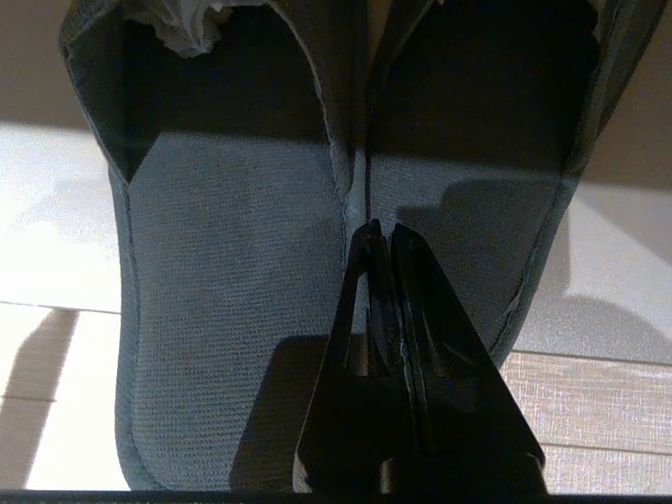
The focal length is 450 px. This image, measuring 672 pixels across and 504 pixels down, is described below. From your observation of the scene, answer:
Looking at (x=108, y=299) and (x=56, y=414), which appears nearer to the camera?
(x=108, y=299)

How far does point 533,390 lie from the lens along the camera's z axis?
0.791 feet

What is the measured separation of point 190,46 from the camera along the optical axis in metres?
0.165

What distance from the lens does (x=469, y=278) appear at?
0.156m

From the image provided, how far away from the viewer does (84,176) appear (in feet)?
0.587

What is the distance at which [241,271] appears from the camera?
14.8 cm

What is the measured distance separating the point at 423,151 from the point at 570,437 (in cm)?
18.3

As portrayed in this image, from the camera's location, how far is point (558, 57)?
17.3cm

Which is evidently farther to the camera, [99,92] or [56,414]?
[56,414]

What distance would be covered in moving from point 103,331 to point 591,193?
0.249 meters

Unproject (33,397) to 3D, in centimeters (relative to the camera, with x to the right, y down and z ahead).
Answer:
(-16.1, 7.7, 24.4)

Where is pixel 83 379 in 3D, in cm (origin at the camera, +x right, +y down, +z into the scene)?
(-13.5, 6.8, 24.5)

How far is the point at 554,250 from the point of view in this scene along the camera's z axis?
0.568 feet

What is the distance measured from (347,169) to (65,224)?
112 millimetres

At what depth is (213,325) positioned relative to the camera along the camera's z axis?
0.467 feet

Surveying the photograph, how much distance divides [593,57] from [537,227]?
0.074m

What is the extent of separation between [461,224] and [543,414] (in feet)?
0.471

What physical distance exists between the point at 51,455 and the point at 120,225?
15.9 cm

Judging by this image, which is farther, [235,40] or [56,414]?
[56,414]

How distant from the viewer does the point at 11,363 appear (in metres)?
0.246

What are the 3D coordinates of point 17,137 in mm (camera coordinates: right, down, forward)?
(-126, -45, 181)
